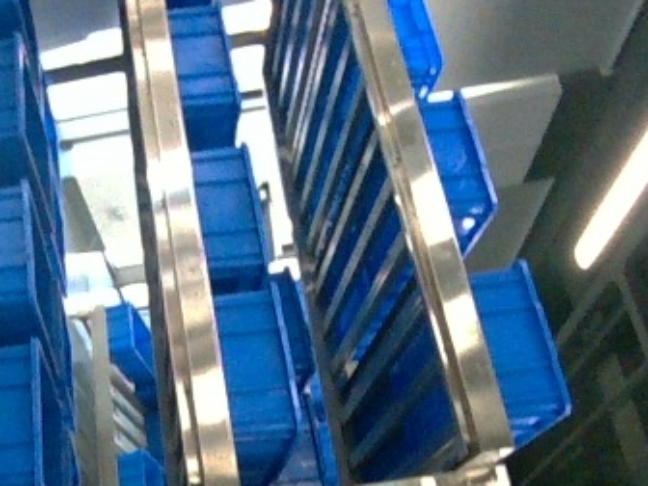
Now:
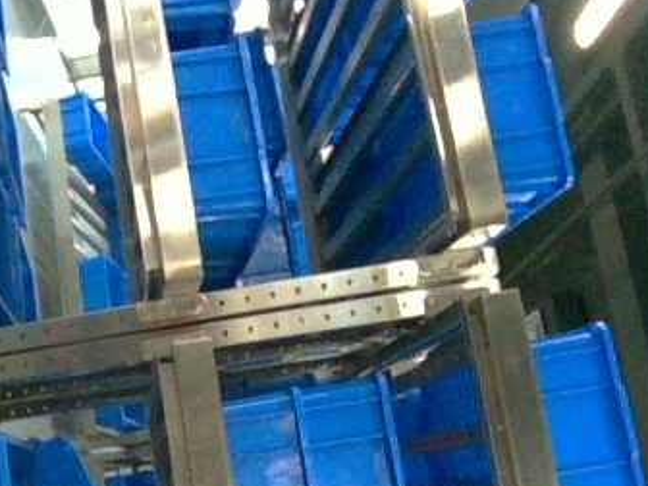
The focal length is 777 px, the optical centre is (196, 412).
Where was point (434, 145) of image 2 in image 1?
[444, 377]
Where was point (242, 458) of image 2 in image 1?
out of view
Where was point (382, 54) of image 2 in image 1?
[399, 289]
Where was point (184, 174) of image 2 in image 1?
[224, 401]
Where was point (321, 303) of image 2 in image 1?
out of view
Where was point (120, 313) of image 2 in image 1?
out of view
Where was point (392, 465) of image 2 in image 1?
out of view
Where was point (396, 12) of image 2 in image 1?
[407, 260]
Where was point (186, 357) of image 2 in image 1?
out of view
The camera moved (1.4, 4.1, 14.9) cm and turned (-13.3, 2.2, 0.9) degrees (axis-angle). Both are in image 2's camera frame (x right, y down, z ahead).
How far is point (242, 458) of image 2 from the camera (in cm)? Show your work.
Same point in image 1: out of view, so can't triangulate
Depth by eye ≈ 142.0 cm
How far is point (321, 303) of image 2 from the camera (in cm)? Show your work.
Same point in image 1: out of view, so can't triangulate
Depth by eye ≈ 151.0 cm
